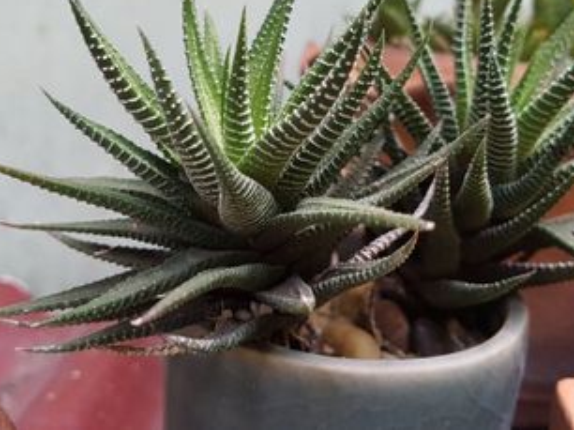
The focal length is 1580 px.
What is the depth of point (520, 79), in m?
0.443
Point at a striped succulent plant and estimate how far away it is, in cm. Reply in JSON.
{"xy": [226, 188], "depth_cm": 35.4}
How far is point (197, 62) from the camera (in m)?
0.386
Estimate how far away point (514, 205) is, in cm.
40.7
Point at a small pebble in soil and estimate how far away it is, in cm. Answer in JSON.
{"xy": [349, 340], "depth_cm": 40.9}
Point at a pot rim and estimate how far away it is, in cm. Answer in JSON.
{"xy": [415, 363], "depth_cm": 37.3}
